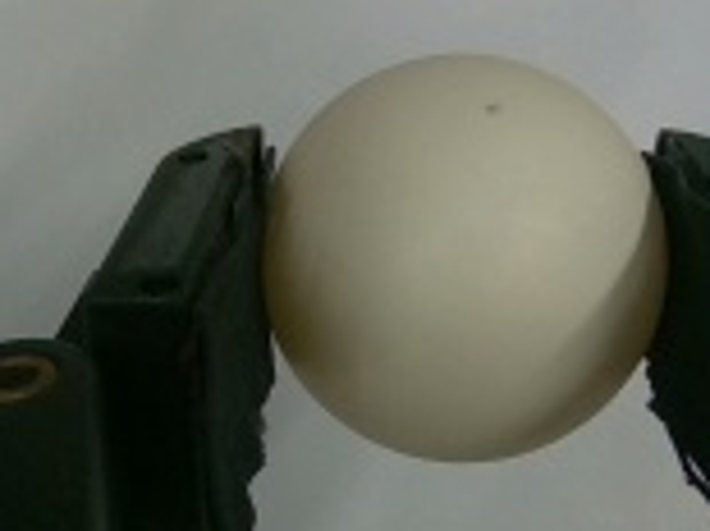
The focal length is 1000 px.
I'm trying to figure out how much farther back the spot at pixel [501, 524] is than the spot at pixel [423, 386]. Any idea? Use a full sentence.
In this image, the spot at pixel [501, 524] is behind the spot at pixel [423, 386] by roughly 9.7 centimeters.
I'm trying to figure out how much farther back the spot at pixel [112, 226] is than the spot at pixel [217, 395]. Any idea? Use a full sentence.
In this image, the spot at pixel [112, 226] is behind the spot at pixel [217, 395] by roughly 11.0 centimeters.
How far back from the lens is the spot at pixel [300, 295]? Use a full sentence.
The picture puts the spot at pixel [300, 295] at a depth of 9.1 centimeters.
